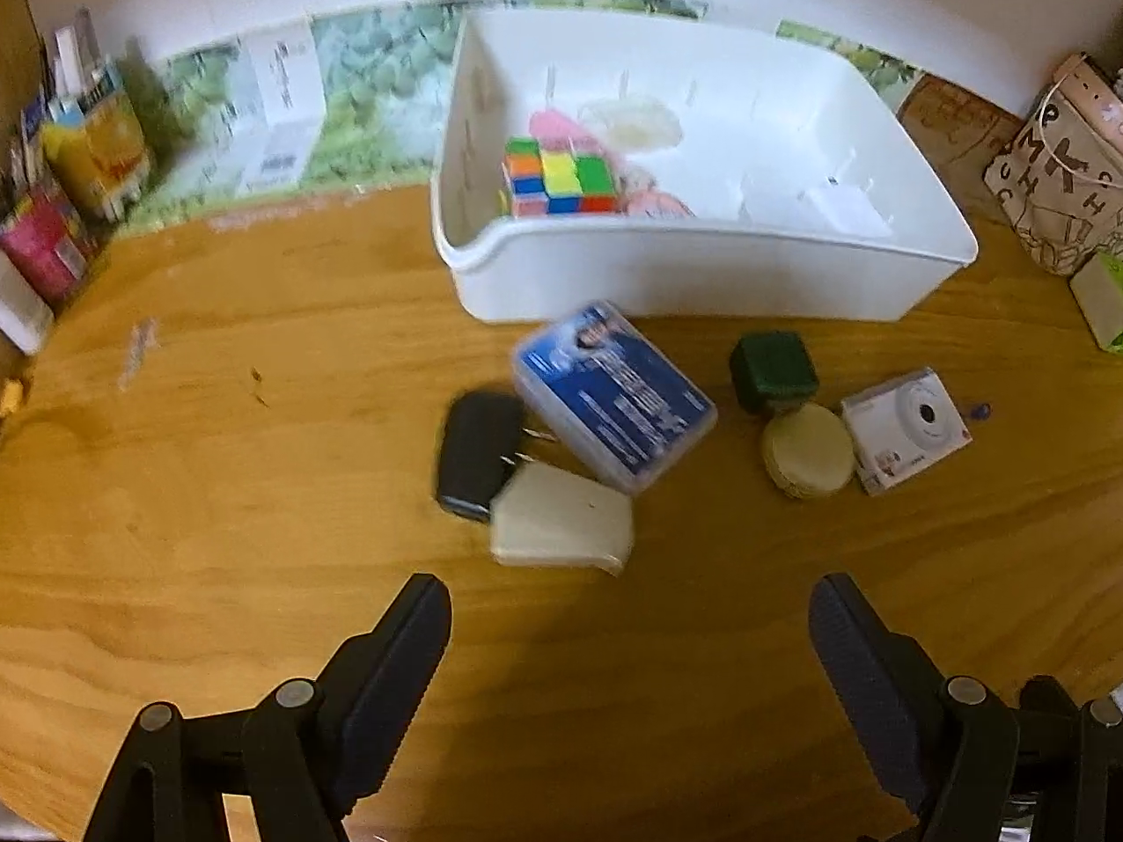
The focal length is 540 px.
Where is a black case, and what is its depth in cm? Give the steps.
Pixel: (479, 452)
Opposite edges: (439, 447), (515, 462)
Size in the image = √((515 − 439)² + (462 − 447)²) = 77 px
Actual size ≈ 3.5 cm
Distance = focal length × actual size ÷ size in the image = 540 × 3.5 ÷ 77 = 24.5 cm
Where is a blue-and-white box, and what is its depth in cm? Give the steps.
Pixel: (615, 399)
Opposite edges: (545, 330), (677, 462)
Size in the image = √((677 − 545)² + (462 − 330)²) = 187 px
Actual size ≈ 8.7 cm
Distance = focal length × actual size ÷ size in the image = 540 × 8.7 ÷ 187 = 25.1 cm
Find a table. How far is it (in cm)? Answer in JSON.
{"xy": [184, 509], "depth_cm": 21.2}
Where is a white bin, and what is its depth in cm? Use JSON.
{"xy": [712, 272], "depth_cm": 26.1}
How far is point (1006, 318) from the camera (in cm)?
37.8
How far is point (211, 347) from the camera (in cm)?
24.9
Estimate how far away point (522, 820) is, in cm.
18.9
